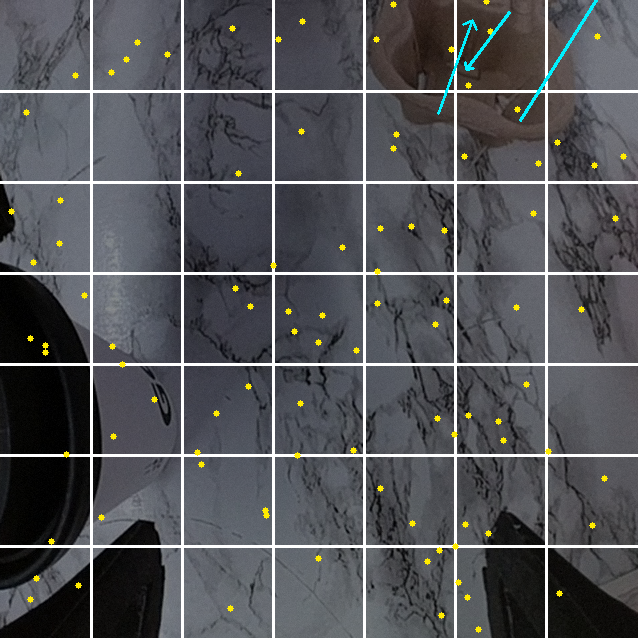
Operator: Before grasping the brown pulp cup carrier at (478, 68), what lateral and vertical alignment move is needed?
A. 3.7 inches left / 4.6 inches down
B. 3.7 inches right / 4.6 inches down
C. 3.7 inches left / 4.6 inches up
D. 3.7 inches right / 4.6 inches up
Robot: D
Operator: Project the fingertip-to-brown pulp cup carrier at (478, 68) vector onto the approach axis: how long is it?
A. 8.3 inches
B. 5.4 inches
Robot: A
